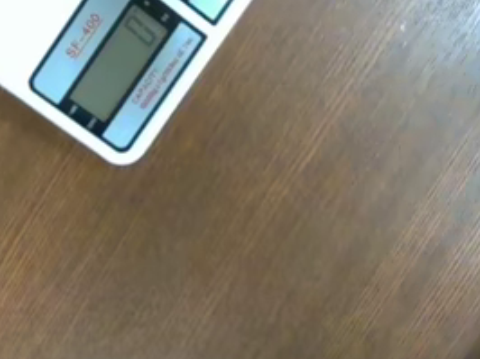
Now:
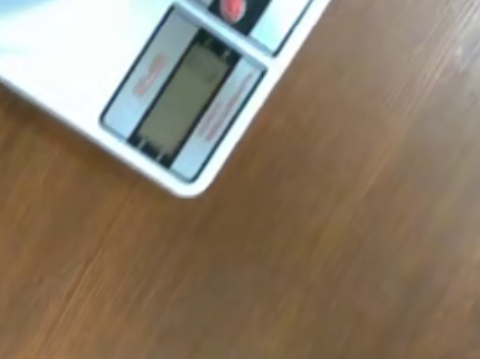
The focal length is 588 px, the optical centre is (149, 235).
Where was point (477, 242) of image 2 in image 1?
[409, 221]
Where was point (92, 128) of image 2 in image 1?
[22, 91]
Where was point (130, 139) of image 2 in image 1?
[62, 104]
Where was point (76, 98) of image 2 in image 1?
[6, 58]
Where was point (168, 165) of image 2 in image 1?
[101, 132]
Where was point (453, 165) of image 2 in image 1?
[390, 142]
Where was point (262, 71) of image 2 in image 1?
[201, 37]
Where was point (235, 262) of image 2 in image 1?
[169, 233]
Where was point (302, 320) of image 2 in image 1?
[234, 293]
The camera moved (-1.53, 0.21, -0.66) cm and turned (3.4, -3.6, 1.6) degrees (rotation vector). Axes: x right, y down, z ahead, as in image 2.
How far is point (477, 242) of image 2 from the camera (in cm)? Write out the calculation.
Same point in image 1: (409, 221)
Lens distortion: small
Without the rotation = (409, 221) rotated by (-3.4, 3.6, -1.6) degrees = (454, 248)
Parallax in x = 454 - 477 = -23 px
Pixels from centre = 454 - 149 = 305 px
Depth = (focal length · move right - pixels from centre · move ahead) / parallax = (588 · (-1.53) - 305 · (-0.66)) / (-23) = (-899.64 - (-201.3)) / (-23) = -698.34 / (-23) = 30.4 cm
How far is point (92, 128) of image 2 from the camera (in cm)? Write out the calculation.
Same point in image 1: (22, 91)
Lens distortion: small
Without the rotation = (22, 91) rotated by (-3.4, 3.6, -1.6) degrees = (58, 132)
Parallax in x = 58 - 92 = -34 px
Pixels from centre = 58 - 149 = -91 px
Depth = (focal length · move right - pixels from centre · move ahead) / parallax = (588 · (-1.53) - (-91) · (-0.66)) / (-34) = (-899.64 - 60.06) / (-34) = -959.7 / (-34) = 28.2 cm
